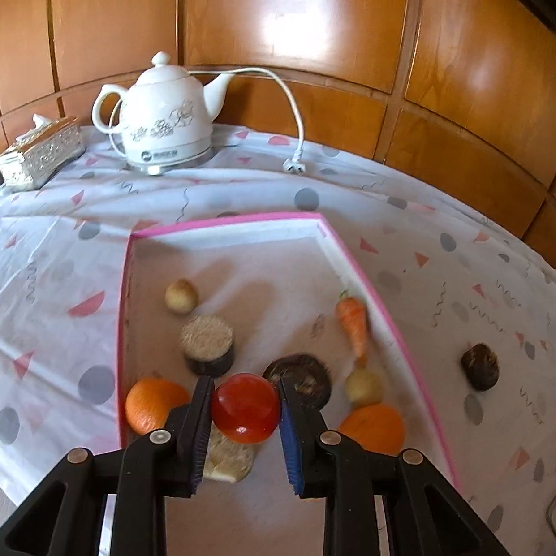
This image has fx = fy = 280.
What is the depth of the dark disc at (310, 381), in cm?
17.2
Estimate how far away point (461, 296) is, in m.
0.26
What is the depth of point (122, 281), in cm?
19.3
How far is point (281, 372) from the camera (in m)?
0.16
